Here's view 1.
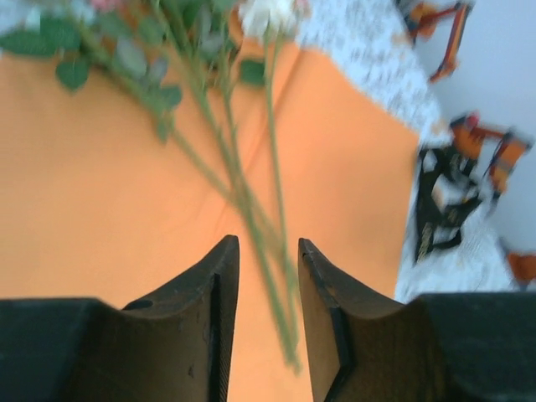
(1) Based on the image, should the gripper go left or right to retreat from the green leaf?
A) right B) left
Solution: A
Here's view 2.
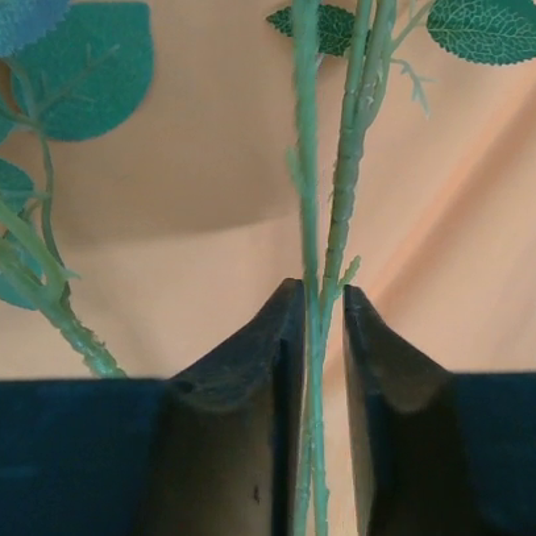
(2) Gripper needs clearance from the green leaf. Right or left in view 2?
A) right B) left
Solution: B
